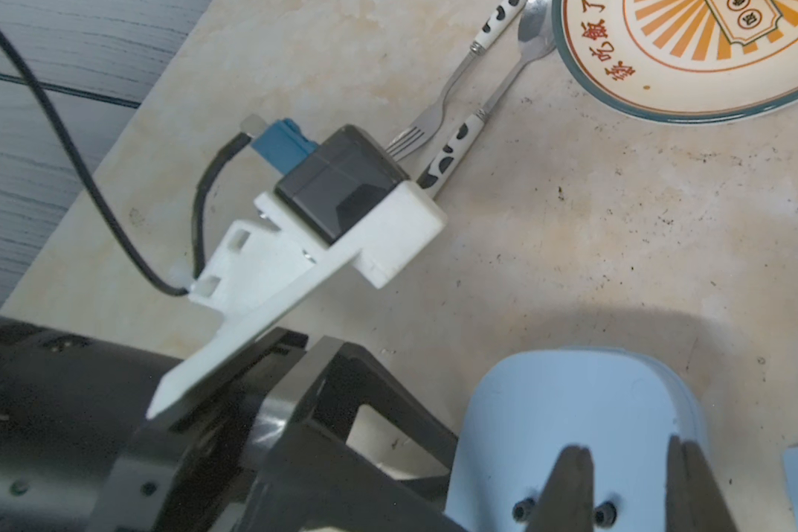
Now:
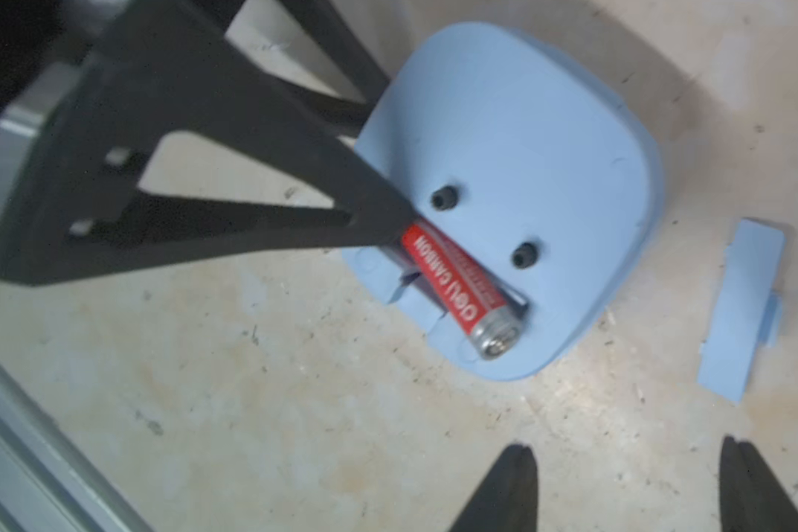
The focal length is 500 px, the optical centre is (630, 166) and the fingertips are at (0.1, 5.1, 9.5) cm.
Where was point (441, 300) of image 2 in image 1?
out of view
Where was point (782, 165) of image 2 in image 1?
[795, 383]
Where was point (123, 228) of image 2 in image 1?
out of view
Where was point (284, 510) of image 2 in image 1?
out of view
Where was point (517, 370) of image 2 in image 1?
out of view
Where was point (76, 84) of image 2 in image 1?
[244, 508]
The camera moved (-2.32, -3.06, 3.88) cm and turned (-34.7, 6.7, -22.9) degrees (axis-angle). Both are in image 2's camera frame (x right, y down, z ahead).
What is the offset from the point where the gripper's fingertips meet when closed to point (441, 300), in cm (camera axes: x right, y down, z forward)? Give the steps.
In image 1: out of view, so can't triangulate
Depth by eye ≈ 15.6 cm
Right of the camera ≈ -5.9 cm
Down from the camera ≈ 3.9 cm
From the fingertips = (right, down, depth) − fingertips = (-5.9, 3.9, 15.6) − (0.1, 5.1, 9.5) = (-6.0, -1.2, 6.1) cm
Between the fingers? no
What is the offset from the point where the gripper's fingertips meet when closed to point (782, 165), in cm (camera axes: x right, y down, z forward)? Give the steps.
In image 1: (795, 383)
Lens distortion: small, but non-square pixels can throw off triangulation
Depth by eye ≈ 17.1 cm
Right of the camera = (x − centre x) × depth / focal length = (782 − 630) × 17.1 / 500 = 5.2 cm
Down from the camera = (y − centre y) × depth / focal length = (165 − 166) × 17.1 / 500 = 0.0 cm
From the fingertips = (right, down, depth) − fingertips = (5.2, 0.0, 17.1) − (0.1, 5.1, 9.5) = (5.1, -5.1, 7.6) cm
Between the fingers? no
